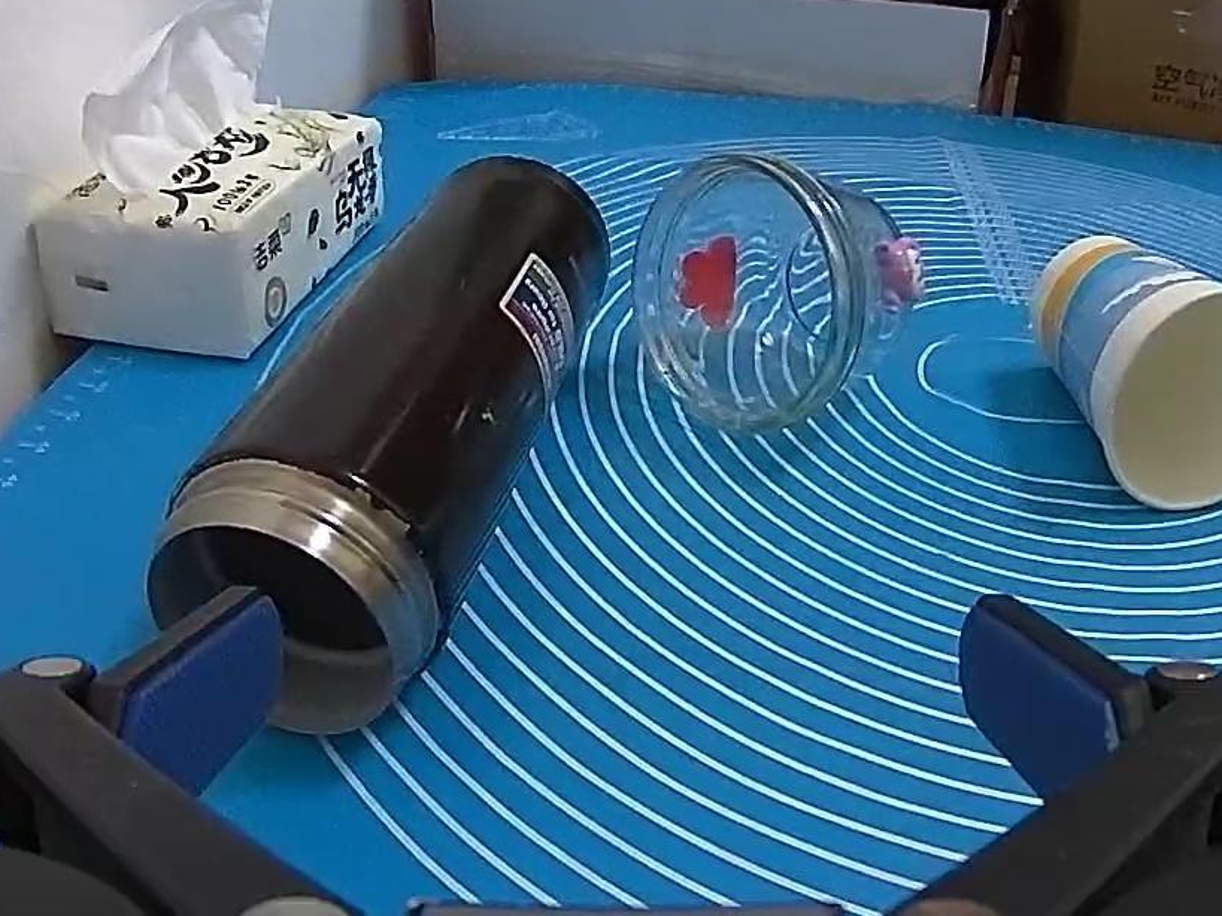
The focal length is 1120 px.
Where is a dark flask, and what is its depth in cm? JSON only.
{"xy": [382, 440], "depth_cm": 21.6}
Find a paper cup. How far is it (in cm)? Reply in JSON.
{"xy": [1173, 373], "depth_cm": 27.7}
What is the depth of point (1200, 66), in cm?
65.5
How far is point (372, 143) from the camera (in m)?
0.437
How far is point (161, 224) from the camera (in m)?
0.335
